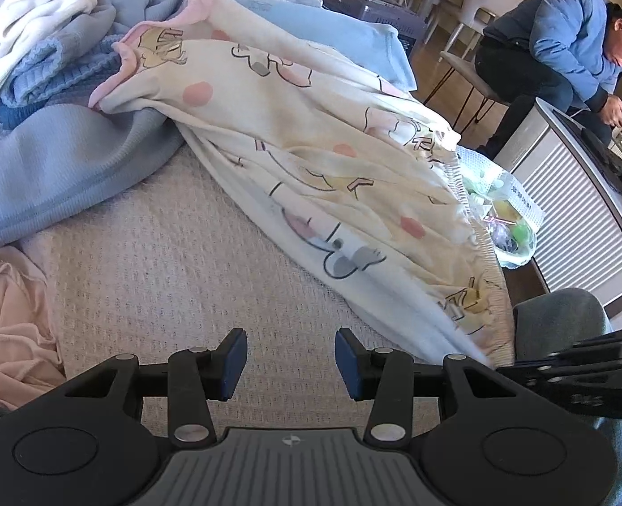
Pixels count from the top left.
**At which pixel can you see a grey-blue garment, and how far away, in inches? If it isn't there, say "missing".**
(x=45, y=167), 6.7 inches

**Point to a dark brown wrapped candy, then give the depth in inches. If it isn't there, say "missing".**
missing

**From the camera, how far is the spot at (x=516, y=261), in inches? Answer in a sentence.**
The spot at (x=516, y=261) sits 20.4 inches from the camera.

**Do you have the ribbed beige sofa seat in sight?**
Yep.

